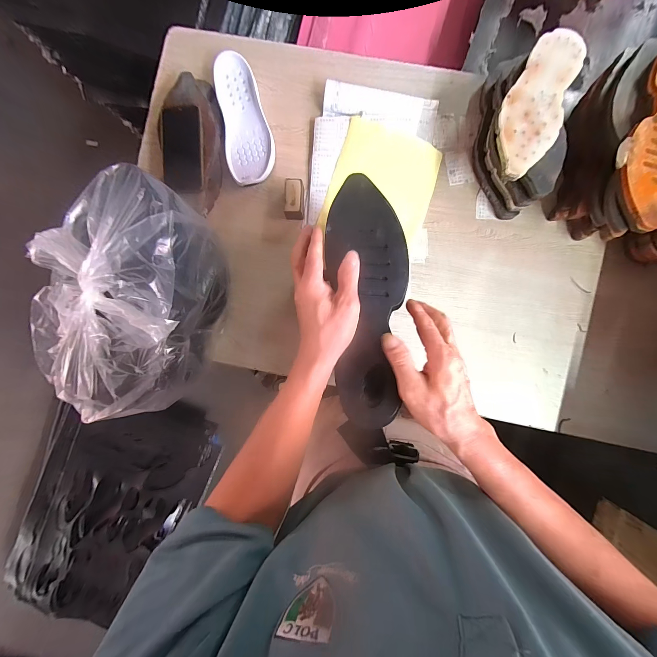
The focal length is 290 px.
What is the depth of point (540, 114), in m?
0.463
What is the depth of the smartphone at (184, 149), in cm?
55.1
